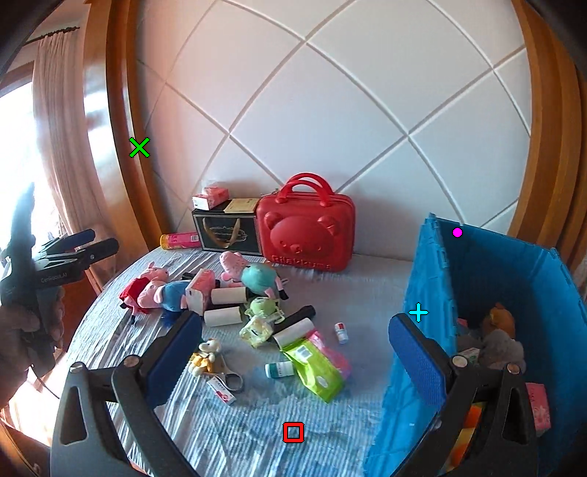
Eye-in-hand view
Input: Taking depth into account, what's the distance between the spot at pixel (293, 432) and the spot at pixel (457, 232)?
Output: 0.548m
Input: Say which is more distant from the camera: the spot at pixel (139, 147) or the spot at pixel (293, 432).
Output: the spot at pixel (139, 147)
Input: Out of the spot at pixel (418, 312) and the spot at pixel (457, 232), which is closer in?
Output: the spot at pixel (418, 312)
